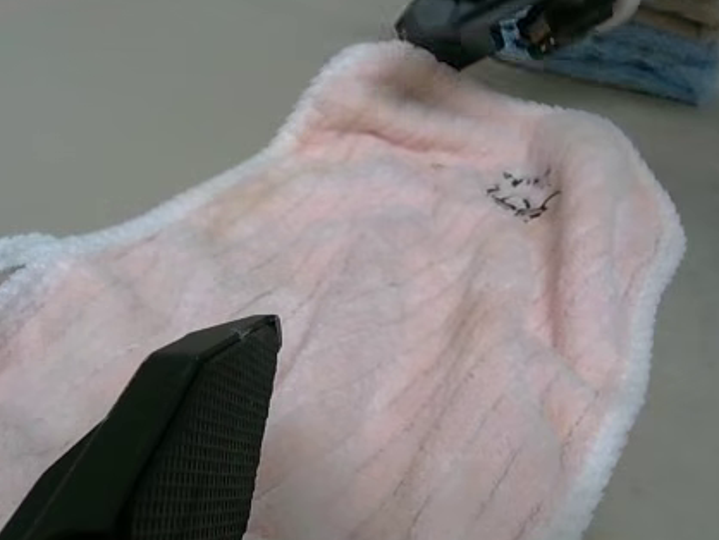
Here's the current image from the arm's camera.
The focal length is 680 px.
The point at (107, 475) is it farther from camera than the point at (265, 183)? no
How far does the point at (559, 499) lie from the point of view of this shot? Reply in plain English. About 168 millimetres.
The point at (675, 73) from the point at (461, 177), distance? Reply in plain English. My estimate is 213 millimetres.
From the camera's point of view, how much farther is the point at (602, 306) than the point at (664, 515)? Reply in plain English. About 53 millimetres.
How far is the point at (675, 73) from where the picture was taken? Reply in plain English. That's 415 millimetres.
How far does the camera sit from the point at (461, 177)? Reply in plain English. It's about 300 millimetres away.
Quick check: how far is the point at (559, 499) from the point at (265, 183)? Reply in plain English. It's about 183 millimetres.
